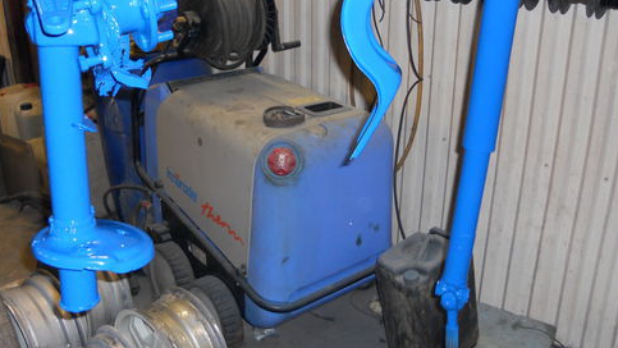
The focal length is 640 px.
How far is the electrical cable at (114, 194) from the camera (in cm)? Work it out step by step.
Edges: (102, 203), (151, 203)
Real size ≈ 19.9 cm
Size in the image = 151 − 102 = 49 px
Depth = focal length × real size ÷ size in the image = 640 × 19.9 ÷ 49 = 259.9 cm
